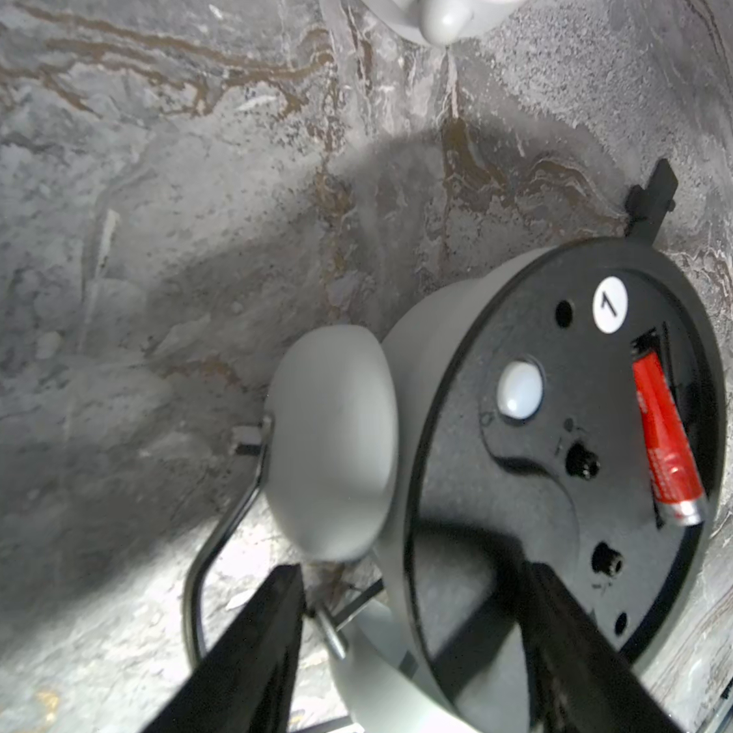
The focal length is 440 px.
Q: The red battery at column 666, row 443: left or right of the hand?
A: Right.
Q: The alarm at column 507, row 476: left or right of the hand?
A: Right.
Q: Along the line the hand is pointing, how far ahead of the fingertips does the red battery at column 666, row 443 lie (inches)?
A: About 1.2 inches.
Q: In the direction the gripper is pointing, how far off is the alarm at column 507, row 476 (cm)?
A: 0.9 centimetres ahead.
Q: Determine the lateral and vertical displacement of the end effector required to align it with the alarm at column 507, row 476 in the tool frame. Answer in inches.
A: Move 0.8 inches right and 0.9 inches up.
